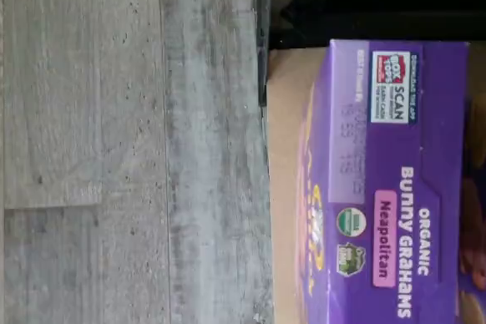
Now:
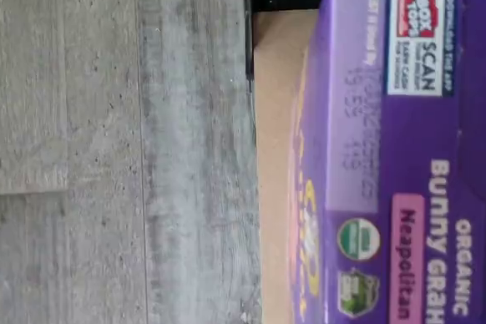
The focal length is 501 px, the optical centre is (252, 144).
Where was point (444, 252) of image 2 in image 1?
[411, 231]
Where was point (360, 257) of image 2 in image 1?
[352, 234]
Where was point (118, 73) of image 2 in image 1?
[146, 101]
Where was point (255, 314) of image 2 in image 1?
[266, 314]
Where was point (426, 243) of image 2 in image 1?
[398, 224]
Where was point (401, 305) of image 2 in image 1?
[381, 267]
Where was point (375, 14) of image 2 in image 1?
[361, 67]
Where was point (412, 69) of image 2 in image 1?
[388, 105]
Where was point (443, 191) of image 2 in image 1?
[410, 188]
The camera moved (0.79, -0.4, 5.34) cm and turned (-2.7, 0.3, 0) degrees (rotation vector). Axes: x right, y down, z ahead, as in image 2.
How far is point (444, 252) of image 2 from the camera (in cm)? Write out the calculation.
In image 1: (411, 231)
Lens distortion: small
Corrected for the turn = (411, 231) rotated by (2.7, -0.3, 0) degrees = (407, 207)
Shift in y = 207 − 252 = -45 px
Pixels from centre = 207 − 144 = 63 px
Depth = (focal length × move down − pixels from centre × move ahead) ÷ shift = (501 × (-0.4) − 63 × 5.34) ÷ (-45) = (-200.4 − 336.42) ÷ (-45) = -536.82 ÷ (-45) = 11.9 cm
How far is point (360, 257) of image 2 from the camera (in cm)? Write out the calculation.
In image 1: (352, 234)
Lens distortion: small
Corrected for the turn = (352, 234) rotated by (2.7, -0.3, 0) degrees = (349, 210)
Shift in y = 210 − 257 = -47 px
Pixels from centre = 210 − 144 = 66 px
Depth = (focal length × move down − pixels from centre × move ahead) ÷ shift = (501 × (-0.4) − 66 × 5.34) ÷ (-47) = (-200.4 − 352.44) ÷ (-47) = -552.84 ÷ (-47) = 11.8 cm
